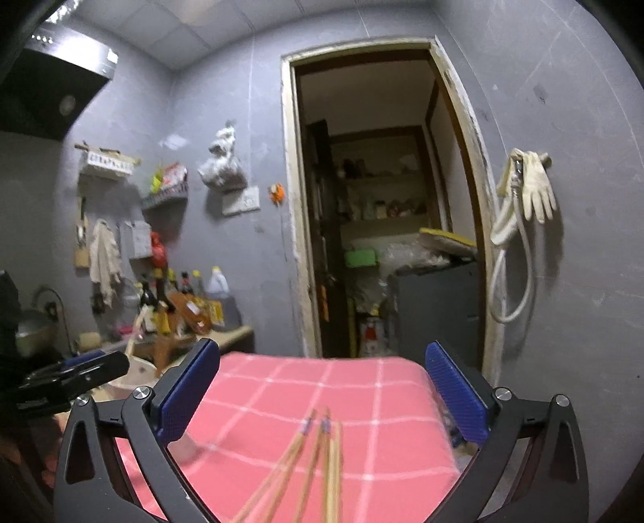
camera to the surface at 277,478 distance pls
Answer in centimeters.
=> 20.9 cm
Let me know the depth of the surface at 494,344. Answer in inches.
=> 28.9 in
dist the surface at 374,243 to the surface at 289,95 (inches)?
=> 58.4 in
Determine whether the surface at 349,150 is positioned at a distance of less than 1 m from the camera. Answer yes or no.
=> no
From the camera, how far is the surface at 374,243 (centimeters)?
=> 211.1 cm
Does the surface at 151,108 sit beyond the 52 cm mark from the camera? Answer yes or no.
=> yes
